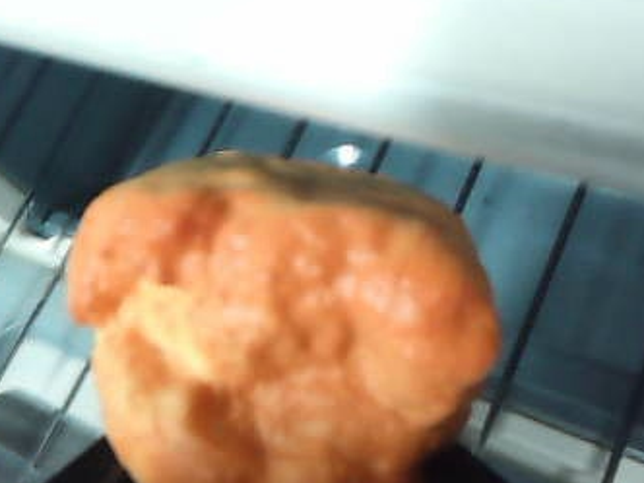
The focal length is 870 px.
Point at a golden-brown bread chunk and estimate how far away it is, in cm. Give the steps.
Position in the image: (289, 311)
Edges: (68, 278), (457, 430)
Apparent size = sqrt((457 - 68)^2 + (430 - 278)^2) = 418 px
Physical size: about 4.6 cm
Depth = focal length * physical size / apparent size = 870 * 4.6 / 418 = 9.6 cm
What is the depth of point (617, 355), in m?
0.222
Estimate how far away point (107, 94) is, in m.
0.288
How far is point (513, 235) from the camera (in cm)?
25.3
